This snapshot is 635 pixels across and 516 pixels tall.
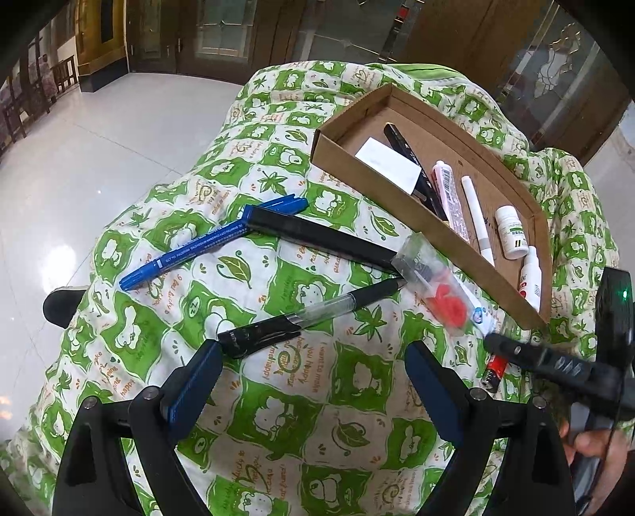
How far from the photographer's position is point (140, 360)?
0.100 meters

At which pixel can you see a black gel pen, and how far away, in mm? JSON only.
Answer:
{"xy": [302, 316], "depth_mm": 140}

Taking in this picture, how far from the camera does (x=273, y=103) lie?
10.93 inches

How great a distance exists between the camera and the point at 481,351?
0.572 feet

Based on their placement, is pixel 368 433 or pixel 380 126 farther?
pixel 380 126

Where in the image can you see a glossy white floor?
(79, 158)

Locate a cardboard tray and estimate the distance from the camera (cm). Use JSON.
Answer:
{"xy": [397, 203], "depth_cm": 18.5}

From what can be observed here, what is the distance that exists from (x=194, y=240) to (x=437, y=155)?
0.293 m

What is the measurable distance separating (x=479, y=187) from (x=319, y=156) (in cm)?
22.7

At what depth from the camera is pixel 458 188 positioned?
24.0 centimetres

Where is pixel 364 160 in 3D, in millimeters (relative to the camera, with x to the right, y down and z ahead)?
(41, -92, 181)

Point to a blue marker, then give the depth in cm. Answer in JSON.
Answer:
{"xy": [206, 242], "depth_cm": 13.8}

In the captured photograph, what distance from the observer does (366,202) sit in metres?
0.197

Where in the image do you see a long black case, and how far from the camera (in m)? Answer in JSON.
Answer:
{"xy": [318, 238], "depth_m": 0.153}

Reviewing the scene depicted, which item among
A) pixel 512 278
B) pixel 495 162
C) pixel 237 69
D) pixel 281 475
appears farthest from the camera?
pixel 237 69

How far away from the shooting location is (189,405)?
69mm

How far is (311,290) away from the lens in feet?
0.499

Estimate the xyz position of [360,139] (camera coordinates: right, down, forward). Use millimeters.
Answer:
(50, -146, 233)

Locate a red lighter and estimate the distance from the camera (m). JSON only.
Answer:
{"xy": [494, 372], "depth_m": 0.165}

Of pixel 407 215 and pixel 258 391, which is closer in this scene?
pixel 258 391

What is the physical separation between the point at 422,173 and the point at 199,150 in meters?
0.906

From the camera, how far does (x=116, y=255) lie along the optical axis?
4.79 inches

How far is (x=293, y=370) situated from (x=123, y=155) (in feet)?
3.795
